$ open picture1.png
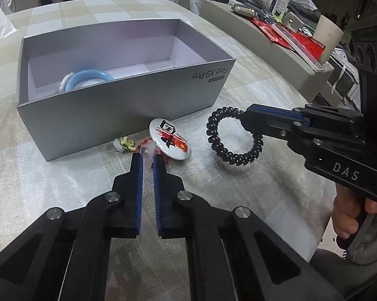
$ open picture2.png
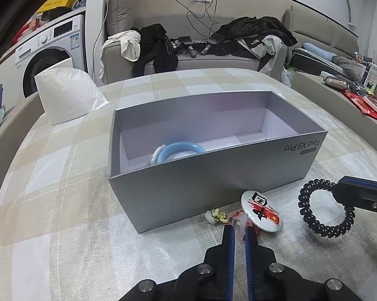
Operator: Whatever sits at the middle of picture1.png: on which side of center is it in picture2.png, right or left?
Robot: right
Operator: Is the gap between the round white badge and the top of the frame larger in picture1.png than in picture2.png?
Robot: no
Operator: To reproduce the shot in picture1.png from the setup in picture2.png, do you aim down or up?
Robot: down
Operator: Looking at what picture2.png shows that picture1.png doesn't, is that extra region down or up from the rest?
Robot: up
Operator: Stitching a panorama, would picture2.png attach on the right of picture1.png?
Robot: no
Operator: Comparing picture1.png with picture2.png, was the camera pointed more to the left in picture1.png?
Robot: no
